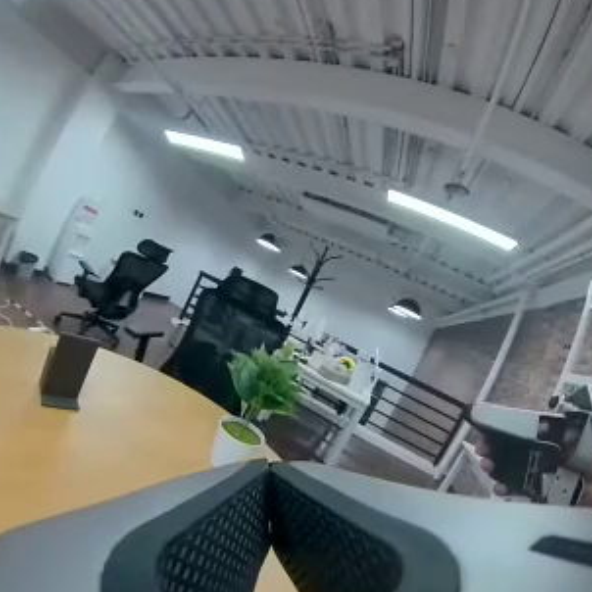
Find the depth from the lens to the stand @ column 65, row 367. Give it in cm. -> 52.5 centimetres
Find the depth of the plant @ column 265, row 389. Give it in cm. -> 58.7 centimetres
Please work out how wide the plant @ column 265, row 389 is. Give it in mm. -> 134 millimetres
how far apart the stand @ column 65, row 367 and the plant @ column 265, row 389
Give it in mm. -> 413 millimetres
